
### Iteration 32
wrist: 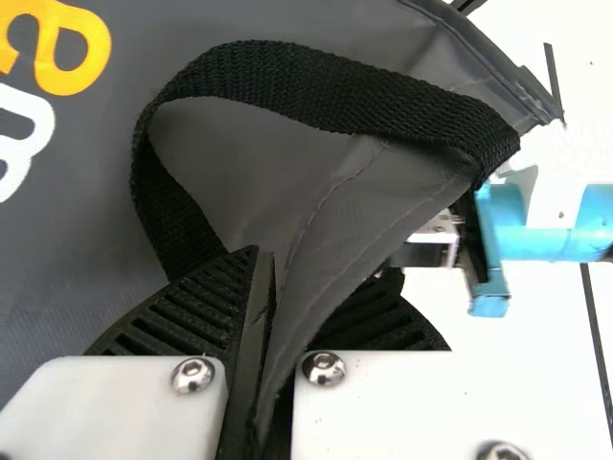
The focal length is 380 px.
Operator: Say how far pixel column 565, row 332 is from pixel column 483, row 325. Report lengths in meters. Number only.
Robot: 0.137
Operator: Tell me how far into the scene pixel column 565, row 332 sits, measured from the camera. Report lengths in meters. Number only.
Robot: 0.460
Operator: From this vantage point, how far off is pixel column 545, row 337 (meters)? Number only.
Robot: 0.446
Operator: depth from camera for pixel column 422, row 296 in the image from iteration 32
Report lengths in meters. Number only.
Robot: 0.385
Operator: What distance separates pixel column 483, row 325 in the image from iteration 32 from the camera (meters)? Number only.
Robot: 0.411

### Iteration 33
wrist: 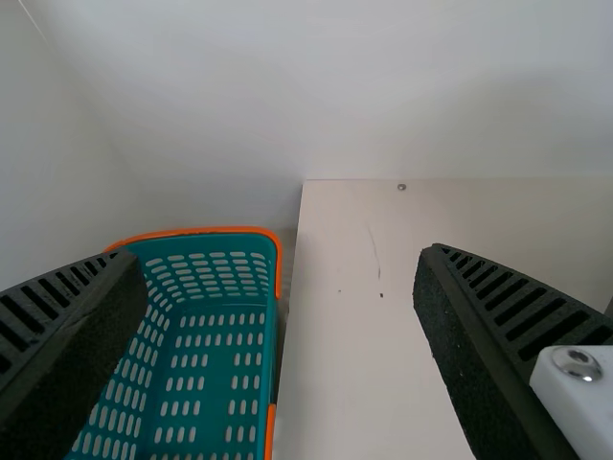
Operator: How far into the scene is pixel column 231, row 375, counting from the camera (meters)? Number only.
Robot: 0.625
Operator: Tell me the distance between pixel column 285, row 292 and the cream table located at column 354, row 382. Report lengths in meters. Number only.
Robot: 0.190
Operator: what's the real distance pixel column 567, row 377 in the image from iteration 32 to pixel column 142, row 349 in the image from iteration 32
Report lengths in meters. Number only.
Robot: 0.539
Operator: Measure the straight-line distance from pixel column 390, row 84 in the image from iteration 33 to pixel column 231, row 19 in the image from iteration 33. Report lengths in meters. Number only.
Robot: 0.221
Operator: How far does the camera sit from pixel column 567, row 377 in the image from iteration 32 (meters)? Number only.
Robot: 0.453
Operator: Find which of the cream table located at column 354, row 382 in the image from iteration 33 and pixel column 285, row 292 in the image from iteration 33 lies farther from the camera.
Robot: pixel column 285, row 292 in the image from iteration 33
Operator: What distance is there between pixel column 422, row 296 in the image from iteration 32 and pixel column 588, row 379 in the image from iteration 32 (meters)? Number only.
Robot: 0.277
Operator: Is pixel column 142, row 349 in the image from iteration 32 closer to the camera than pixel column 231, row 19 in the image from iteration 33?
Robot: Yes.
